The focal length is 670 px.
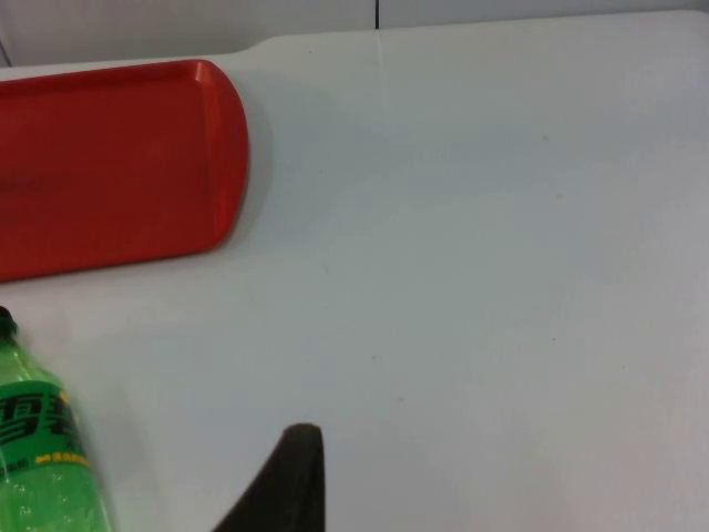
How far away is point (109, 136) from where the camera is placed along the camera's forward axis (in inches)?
24.50

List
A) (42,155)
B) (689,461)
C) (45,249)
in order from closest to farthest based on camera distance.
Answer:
(689,461)
(45,249)
(42,155)

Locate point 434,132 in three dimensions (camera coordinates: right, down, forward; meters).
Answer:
(0.075, -0.140, 0.619)

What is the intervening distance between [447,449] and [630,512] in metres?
0.109

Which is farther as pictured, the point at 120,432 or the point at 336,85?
the point at 336,85

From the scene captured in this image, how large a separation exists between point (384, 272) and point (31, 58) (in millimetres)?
486

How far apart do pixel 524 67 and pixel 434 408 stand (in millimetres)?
403

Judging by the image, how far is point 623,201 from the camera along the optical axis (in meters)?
0.555

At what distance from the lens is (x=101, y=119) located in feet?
2.098

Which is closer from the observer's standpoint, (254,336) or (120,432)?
(120,432)

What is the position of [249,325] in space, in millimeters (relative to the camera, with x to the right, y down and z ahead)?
(-74, 29, 485)

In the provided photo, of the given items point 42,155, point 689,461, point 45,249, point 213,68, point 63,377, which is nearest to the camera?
point 689,461

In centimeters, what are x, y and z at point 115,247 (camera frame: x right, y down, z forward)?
(-18.6, -3.0, 53.2)

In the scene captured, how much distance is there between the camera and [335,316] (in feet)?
1.600

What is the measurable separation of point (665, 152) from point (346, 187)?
28.0 centimetres

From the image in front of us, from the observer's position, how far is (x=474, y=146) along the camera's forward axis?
605 mm

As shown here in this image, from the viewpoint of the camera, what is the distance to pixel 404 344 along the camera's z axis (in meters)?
0.471

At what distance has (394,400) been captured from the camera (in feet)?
1.452

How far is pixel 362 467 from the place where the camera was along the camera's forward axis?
0.414 m

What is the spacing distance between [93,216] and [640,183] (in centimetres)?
45.3

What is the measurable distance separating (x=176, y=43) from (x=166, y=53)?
0.017m

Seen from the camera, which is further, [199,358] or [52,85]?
[52,85]

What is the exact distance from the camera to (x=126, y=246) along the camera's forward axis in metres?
0.533
